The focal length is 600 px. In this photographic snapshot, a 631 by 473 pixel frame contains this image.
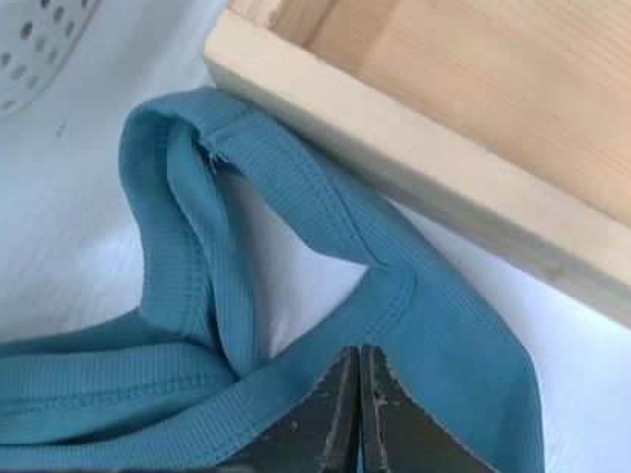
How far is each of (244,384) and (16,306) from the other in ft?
0.310

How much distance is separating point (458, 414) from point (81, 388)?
0.409 ft

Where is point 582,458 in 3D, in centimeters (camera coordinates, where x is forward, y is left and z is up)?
(20.7, -9.8, -8.2)

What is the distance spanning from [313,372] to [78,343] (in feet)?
0.268

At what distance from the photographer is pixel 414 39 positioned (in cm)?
22.7

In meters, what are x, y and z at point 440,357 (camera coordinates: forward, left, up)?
(0.209, -0.045, -0.043)

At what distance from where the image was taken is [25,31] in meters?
0.192

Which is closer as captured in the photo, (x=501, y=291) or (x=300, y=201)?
(x=300, y=201)

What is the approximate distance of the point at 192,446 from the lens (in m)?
0.177

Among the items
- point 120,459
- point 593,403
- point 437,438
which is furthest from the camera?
point 593,403

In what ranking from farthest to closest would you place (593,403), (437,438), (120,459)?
(593,403) → (120,459) → (437,438)

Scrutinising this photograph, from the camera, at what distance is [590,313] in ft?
0.702

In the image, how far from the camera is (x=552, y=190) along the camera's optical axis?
6.71 inches

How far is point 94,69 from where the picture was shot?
9.22 inches

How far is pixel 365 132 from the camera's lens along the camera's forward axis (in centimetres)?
17.5

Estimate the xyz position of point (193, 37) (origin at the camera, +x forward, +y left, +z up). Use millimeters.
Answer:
(235, 45, 74)

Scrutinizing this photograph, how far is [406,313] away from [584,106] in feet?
0.338

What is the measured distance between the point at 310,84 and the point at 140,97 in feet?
0.274

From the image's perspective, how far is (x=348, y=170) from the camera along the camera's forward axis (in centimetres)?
21.3

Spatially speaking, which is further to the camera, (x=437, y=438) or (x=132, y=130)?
(x=132, y=130)

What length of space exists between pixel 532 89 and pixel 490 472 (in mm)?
181

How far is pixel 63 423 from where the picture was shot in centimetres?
18.9

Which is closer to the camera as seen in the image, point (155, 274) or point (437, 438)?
point (437, 438)
